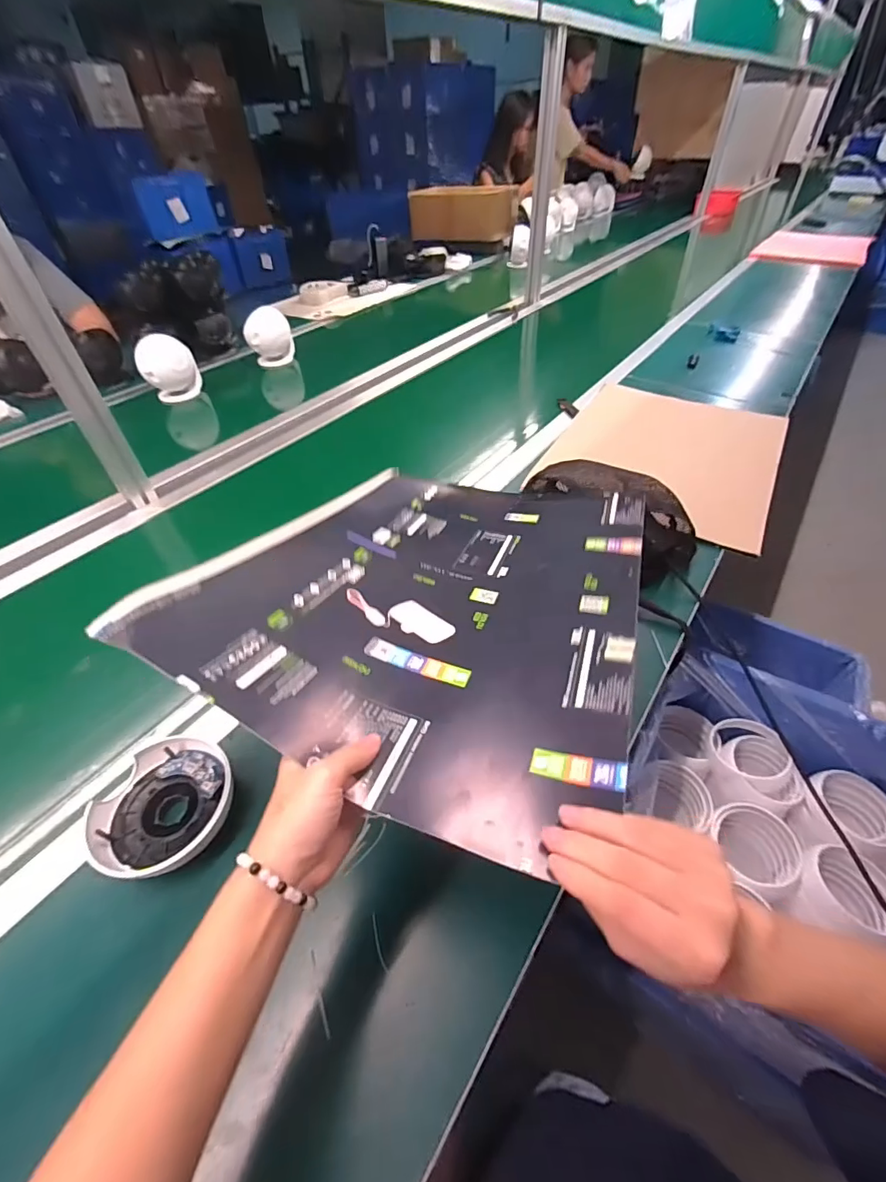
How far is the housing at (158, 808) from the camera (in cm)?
41.2
